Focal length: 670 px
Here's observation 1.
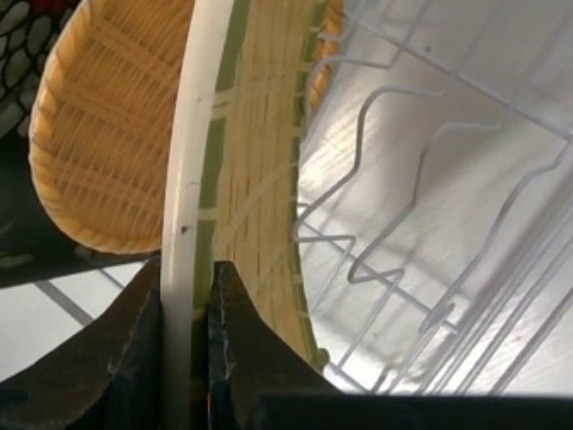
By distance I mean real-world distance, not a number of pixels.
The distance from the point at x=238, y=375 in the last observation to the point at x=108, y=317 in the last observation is 0.030 meters.
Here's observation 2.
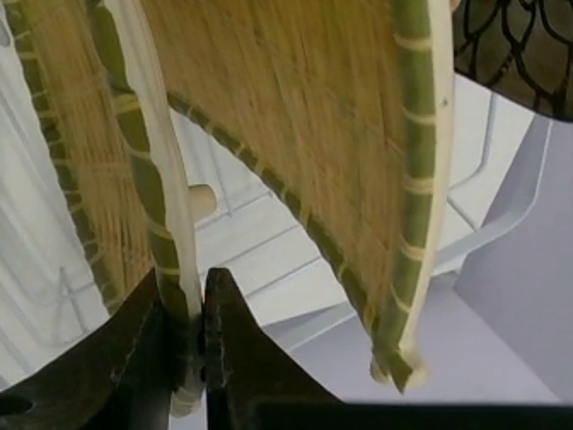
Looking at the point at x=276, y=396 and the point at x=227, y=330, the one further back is the point at x=227, y=330.
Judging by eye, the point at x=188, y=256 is 0.118 meters from the camera.
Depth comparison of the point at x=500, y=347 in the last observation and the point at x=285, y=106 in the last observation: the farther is the point at x=500, y=347 in the last observation.
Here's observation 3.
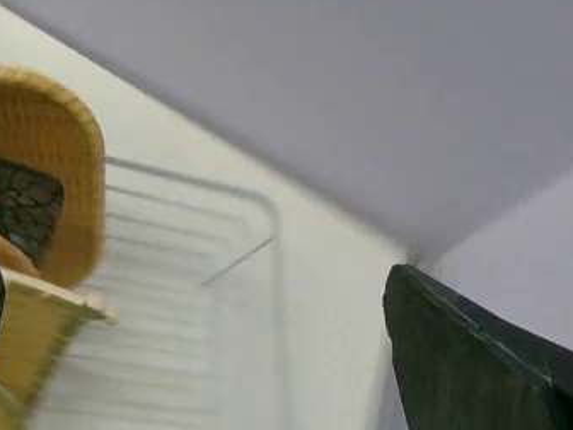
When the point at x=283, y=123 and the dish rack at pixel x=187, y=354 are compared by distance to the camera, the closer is the dish rack at pixel x=187, y=354.
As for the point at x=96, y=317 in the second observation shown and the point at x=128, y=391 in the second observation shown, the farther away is the point at x=96, y=317 in the second observation shown.
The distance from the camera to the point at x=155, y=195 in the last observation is 0.628 meters.
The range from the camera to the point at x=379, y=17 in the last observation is 0.575 meters.
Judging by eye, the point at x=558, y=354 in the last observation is 0.098 meters from the camera.
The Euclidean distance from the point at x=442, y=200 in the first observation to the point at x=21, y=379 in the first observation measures 0.304 meters.
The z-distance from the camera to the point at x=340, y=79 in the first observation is 0.369 meters.
